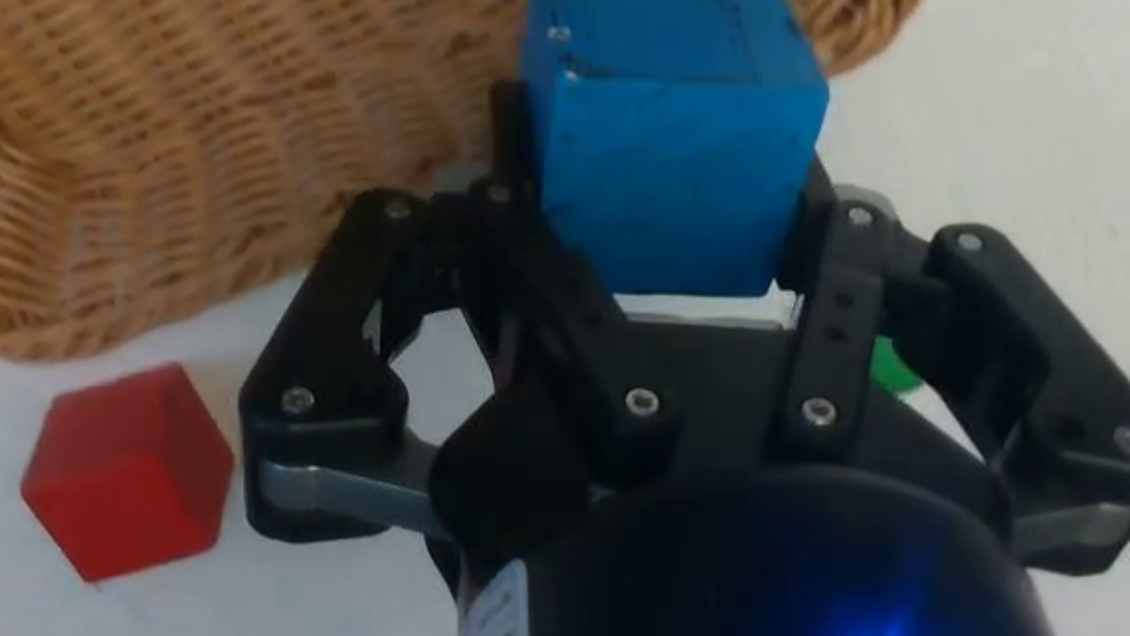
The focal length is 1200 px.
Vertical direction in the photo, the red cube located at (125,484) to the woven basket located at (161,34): up.
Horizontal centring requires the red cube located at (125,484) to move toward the right.
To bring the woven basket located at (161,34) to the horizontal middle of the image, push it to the right.
